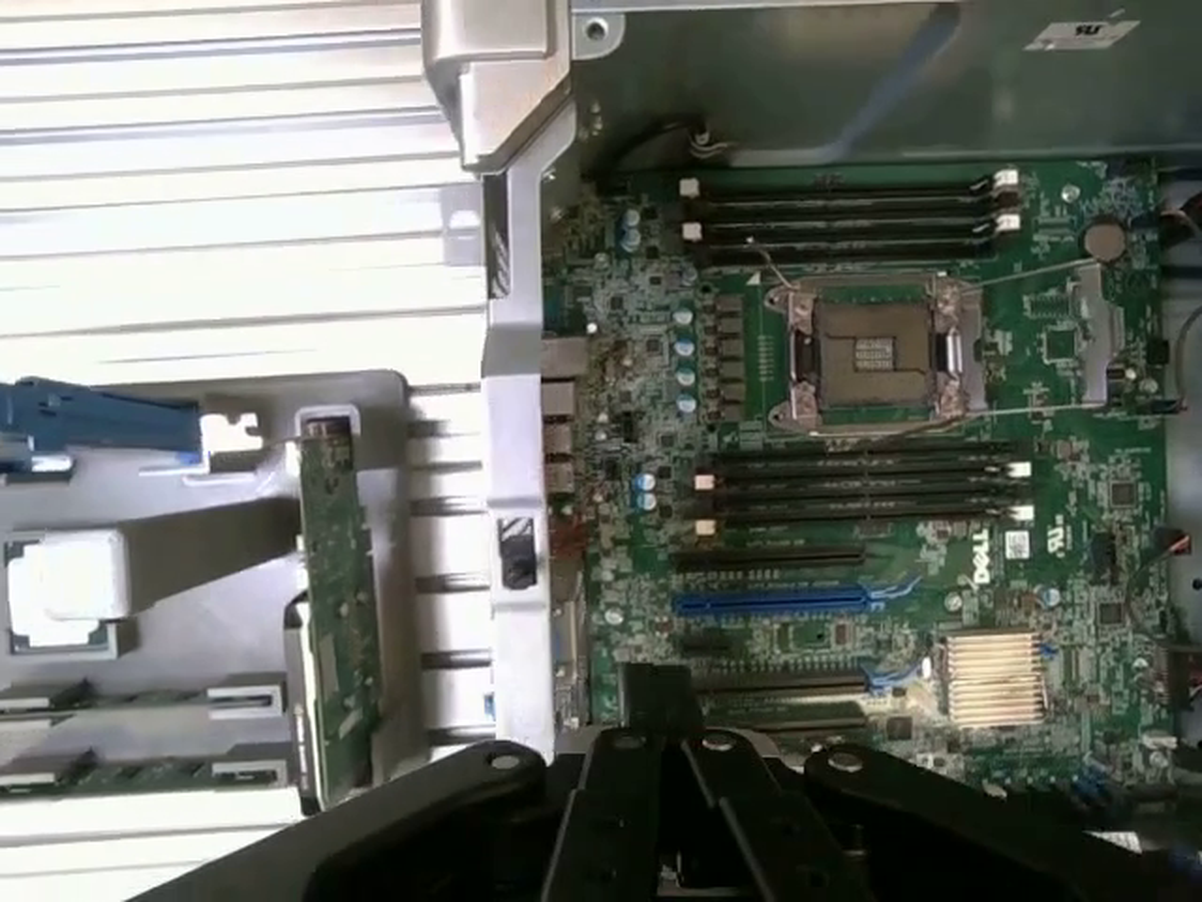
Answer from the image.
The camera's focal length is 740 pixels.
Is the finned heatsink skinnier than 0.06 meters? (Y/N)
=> Y
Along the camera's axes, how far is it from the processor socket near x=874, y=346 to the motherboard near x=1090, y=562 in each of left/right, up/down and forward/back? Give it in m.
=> right 0.107 meters; down 0.104 meters; forward 0.002 meters
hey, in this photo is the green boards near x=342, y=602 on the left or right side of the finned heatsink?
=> left
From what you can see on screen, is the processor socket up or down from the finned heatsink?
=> up
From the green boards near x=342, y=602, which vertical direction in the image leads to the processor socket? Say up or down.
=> up
